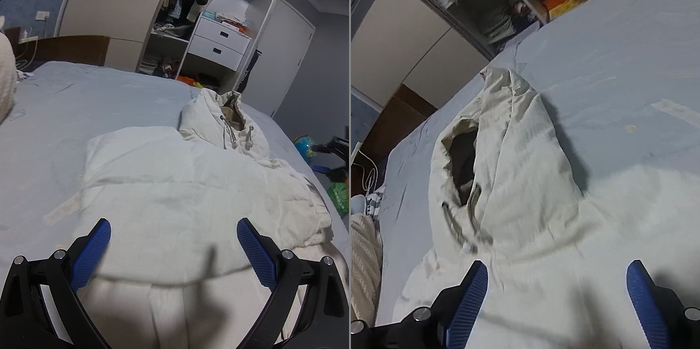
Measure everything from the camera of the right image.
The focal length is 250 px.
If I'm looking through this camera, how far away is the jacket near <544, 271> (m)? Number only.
0.227
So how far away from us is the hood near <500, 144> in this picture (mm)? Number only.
285
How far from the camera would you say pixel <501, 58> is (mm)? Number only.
738
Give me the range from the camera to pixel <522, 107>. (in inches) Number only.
12.8
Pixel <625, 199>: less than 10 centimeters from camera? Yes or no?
No.
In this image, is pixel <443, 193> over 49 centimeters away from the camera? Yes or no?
No.
